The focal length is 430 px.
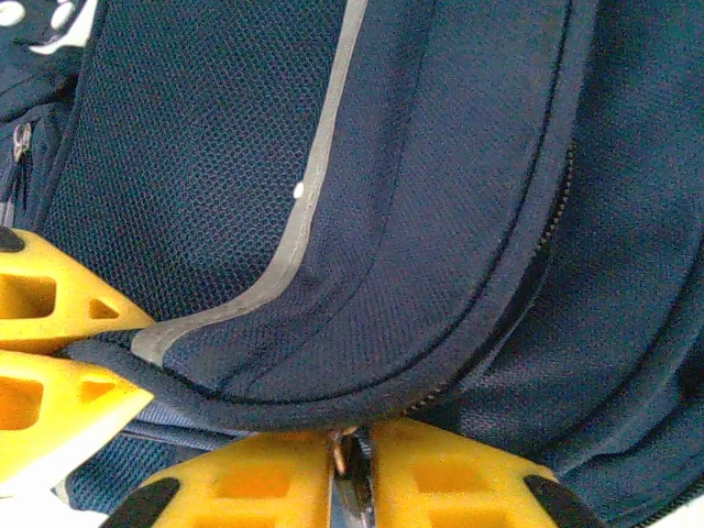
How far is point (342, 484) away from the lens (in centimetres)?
7.6

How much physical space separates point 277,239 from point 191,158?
3.4 centimetres

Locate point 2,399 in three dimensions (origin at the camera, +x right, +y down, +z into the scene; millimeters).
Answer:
(-68, 25, 83)

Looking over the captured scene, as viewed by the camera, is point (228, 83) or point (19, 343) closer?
point (19, 343)

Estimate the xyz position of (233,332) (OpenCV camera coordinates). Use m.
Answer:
(-0.022, 0.012, 0.082)

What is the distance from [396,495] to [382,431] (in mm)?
20

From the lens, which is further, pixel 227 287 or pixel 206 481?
pixel 227 287

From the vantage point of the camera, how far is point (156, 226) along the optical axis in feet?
0.375

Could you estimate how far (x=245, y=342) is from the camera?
79 mm

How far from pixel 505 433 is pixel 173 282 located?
0.280 ft

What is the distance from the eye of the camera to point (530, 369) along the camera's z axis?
0.295 ft

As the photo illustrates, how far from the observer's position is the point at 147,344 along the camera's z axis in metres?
0.082

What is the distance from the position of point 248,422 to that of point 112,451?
3.24 inches

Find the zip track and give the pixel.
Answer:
[547, 238]

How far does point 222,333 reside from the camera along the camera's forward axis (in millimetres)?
81

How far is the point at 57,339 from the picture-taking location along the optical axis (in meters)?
0.089

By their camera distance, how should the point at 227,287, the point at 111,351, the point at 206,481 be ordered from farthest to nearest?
the point at 227,287 > the point at 111,351 > the point at 206,481

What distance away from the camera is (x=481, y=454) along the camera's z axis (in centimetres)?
7.0
